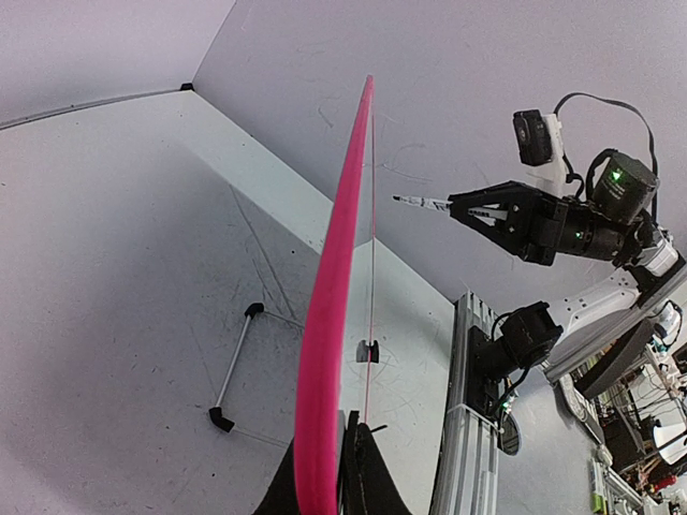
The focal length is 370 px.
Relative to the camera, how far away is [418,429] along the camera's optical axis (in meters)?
0.418

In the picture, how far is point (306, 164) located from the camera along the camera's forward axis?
2.360 ft

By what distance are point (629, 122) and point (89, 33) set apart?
2.971 ft

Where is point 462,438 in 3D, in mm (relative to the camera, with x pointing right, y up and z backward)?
(174, -256, -433)

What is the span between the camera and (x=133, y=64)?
1.729 feet

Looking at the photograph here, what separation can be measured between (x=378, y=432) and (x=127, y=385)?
272 millimetres

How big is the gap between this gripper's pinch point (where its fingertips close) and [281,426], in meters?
0.262

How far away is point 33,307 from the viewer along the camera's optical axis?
0.241m

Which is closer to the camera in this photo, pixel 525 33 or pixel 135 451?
pixel 135 451

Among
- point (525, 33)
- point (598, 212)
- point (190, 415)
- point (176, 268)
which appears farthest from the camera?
point (525, 33)

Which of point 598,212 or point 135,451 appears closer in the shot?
point 135,451

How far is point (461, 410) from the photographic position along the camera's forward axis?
0.471m

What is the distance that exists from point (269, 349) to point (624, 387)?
12.496ft

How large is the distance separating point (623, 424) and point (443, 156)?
5.051 feet

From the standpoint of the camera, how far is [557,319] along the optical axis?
0.477m

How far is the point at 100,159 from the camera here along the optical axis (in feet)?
1.322

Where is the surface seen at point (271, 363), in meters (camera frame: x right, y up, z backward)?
(-0.066, -0.118, -0.368)

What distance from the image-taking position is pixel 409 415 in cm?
42.8

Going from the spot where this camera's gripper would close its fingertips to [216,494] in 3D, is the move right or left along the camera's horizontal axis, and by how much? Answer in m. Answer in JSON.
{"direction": "left", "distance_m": 0.096}

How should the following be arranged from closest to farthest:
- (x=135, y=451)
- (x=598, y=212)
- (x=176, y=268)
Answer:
(x=135, y=451)
(x=598, y=212)
(x=176, y=268)

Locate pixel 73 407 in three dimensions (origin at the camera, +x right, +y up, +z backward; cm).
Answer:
(-20.2, -12.1, -21.5)

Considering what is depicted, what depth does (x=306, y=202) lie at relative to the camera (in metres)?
0.635

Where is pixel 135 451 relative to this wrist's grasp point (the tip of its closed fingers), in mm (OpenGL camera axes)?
(-155, -104, -132)

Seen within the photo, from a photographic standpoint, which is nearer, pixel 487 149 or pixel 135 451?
pixel 135 451

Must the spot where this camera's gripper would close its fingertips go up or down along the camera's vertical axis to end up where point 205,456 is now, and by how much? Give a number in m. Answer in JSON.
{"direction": "down", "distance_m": 0.119}

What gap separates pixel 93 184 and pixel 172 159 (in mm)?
144

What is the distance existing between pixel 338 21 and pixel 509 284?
61.1 centimetres
